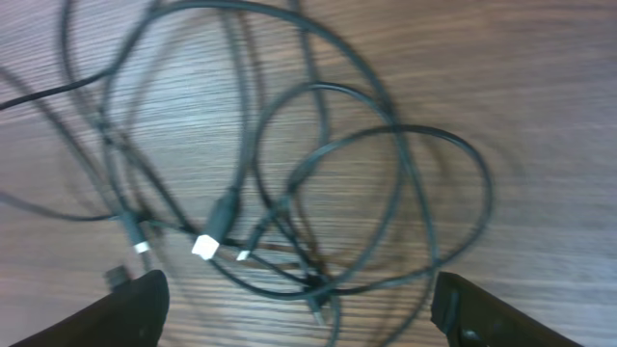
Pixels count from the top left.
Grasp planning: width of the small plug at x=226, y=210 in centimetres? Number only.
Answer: 1.6
